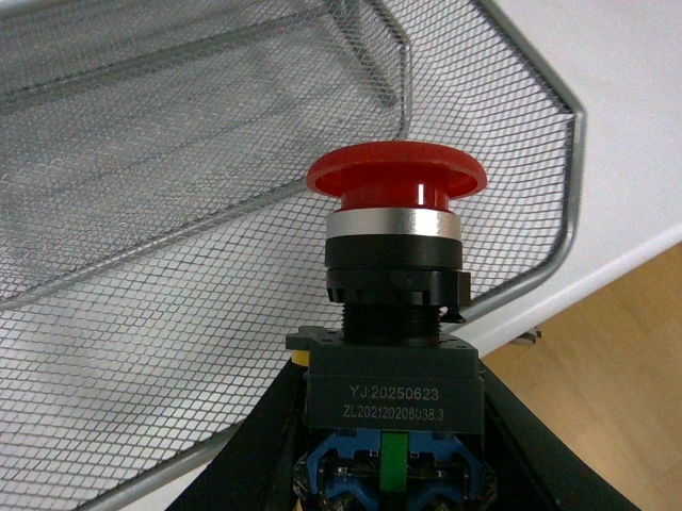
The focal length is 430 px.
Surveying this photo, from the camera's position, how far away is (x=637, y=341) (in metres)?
0.981

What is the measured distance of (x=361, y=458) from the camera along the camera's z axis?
0.076 metres

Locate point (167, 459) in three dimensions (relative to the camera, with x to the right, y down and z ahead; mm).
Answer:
(-53, 61, 130)

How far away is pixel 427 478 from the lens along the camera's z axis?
7.5 cm

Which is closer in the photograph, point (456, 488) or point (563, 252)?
point (456, 488)

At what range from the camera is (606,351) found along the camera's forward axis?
97.4cm

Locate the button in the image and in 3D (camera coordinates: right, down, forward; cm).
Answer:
(396, 186), at (1.1, -1.4, 8.2)

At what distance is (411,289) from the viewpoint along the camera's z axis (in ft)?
0.256

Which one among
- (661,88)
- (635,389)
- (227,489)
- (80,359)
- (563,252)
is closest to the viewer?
(227,489)

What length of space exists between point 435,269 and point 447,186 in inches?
0.69

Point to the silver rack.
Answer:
(161,213)

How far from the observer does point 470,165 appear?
0.080 metres

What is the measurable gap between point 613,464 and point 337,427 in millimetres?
1105

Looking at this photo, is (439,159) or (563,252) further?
(563,252)

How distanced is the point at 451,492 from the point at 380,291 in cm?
3.8

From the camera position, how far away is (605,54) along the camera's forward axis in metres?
0.342

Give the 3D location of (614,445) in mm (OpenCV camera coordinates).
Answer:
(599, 403, 922)

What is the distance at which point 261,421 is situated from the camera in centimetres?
7.2
